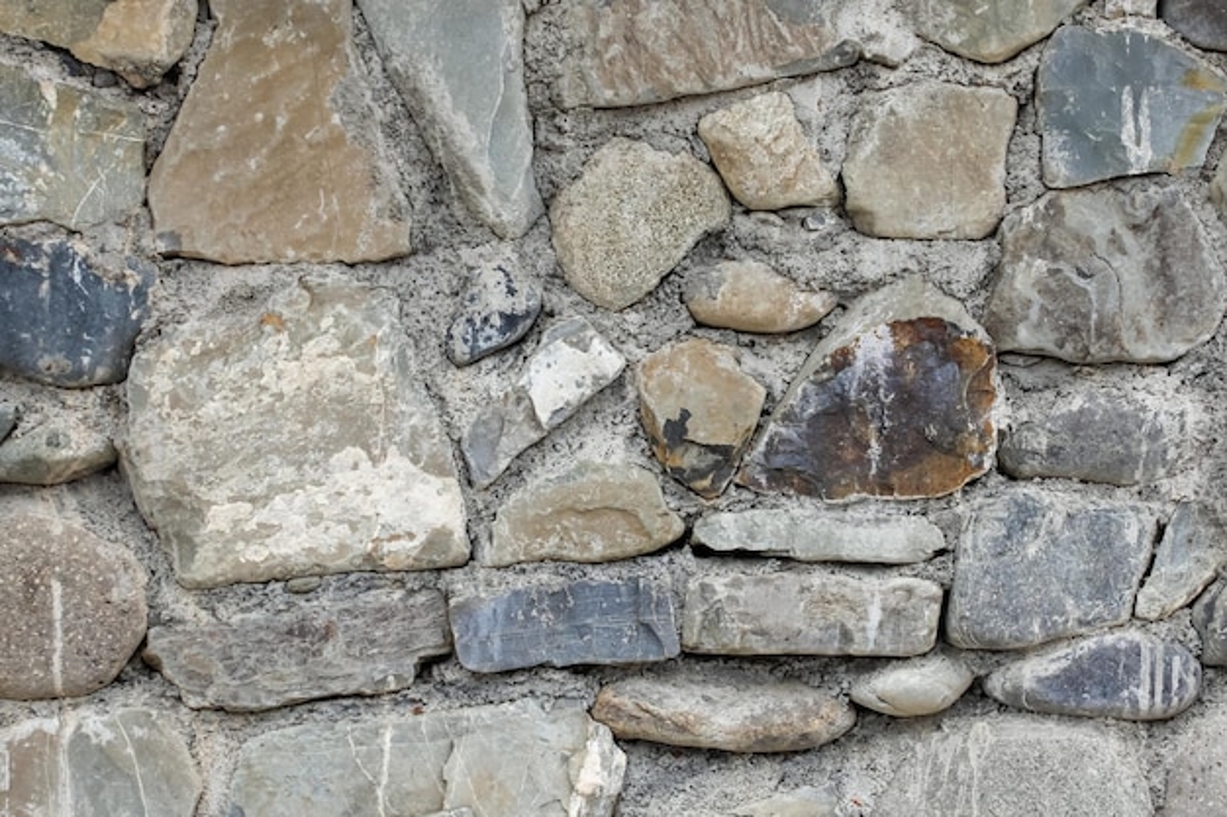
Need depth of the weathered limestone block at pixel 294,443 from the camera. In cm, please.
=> The depth of the weathered limestone block at pixel 294,443 is 195.9 cm.
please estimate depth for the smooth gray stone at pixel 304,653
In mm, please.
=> The smooth gray stone at pixel 304,653 is at a depth of 1974 mm.
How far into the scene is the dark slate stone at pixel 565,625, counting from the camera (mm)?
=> The distance from the camera to the dark slate stone at pixel 565,625 is 2007 mm.
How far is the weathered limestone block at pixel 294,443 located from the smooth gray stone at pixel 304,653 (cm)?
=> distance from the weathered limestone block at pixel 294,443 to the smooth gray stone at pixel 304,653 is roughly 19.0 cm
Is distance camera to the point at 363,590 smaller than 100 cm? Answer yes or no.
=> No
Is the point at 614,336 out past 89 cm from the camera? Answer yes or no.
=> Yes
